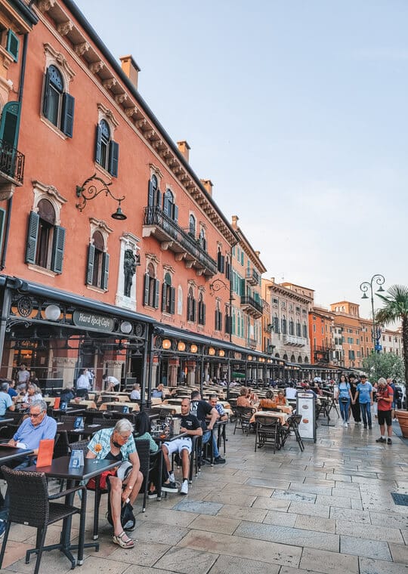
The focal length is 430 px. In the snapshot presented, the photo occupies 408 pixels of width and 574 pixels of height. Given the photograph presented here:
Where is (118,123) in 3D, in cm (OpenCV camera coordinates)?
(-357, -681, 1773)

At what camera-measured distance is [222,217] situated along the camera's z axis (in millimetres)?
31406

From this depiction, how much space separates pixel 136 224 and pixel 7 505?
1520 cm

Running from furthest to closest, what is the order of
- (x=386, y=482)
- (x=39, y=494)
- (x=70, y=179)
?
(x=70, y=179), (x=386, y=482), (x=39, y=494)

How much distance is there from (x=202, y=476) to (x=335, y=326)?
7532 cm

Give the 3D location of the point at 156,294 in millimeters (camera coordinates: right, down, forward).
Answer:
(-2293, 343, 20359)

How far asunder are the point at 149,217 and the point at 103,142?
413 centimetres

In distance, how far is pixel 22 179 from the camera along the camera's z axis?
11.3 meters

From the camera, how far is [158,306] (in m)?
20.6

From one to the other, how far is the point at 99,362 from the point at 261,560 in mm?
14004

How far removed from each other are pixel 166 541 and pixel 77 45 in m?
15.6

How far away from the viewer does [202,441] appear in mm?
7781

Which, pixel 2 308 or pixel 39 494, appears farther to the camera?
pixel 2 308

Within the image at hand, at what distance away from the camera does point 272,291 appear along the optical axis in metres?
54.4

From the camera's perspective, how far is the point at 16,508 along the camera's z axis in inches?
146

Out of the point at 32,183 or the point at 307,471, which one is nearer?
the point at 307,471

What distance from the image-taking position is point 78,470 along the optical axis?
409cm

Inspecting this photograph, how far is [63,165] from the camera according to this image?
14008 millimetres

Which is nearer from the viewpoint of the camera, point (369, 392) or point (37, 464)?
point (37, 464)

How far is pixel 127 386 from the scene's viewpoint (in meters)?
18.5

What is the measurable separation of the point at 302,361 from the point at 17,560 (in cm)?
6032

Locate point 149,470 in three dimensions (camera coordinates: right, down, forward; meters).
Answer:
(-0.75, 2.55, 5.92)

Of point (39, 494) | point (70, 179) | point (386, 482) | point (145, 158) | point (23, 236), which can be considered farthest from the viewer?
point (145, 158)
